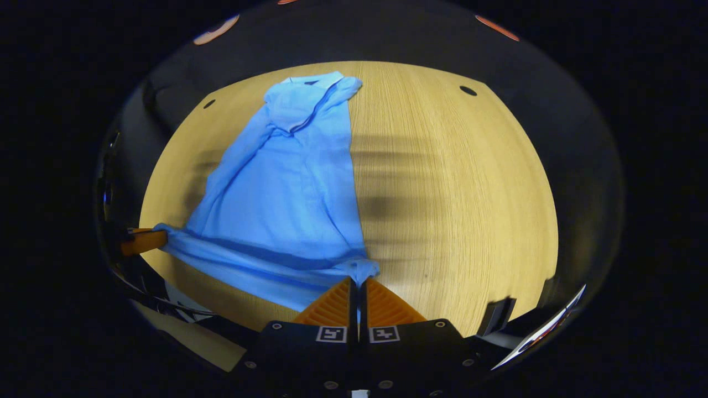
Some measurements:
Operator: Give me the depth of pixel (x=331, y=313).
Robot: 8.8 centimetres
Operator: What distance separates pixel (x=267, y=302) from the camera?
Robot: 17.2 centimetres
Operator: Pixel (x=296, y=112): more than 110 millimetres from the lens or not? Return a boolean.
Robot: true
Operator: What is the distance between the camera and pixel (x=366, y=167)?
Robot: 23.6 centimetres
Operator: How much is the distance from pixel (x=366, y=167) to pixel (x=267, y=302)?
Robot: 24.3 centimetres
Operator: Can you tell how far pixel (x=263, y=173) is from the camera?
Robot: 22.5 centimetres
